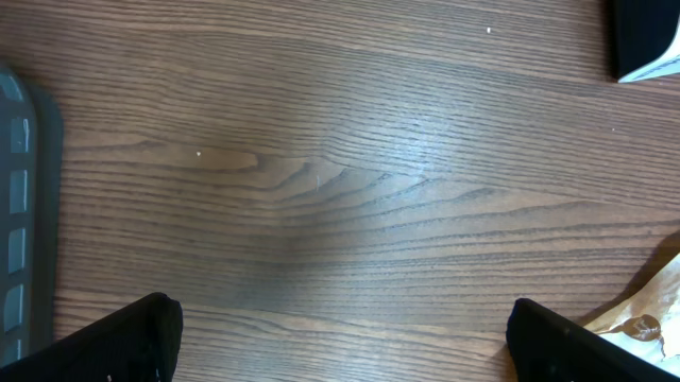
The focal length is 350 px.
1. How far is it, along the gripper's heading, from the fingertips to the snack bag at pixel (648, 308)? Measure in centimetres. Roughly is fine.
13 centimetres
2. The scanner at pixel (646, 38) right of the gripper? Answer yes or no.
yes
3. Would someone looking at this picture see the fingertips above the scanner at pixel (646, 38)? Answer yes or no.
no
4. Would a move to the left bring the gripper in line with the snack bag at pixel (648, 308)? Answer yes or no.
no
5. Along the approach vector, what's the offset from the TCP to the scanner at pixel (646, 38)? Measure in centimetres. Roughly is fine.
18 centimetres
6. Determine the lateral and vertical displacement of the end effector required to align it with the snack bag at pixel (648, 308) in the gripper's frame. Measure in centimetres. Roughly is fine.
right: 24 centimetres / down: 12 centimetres
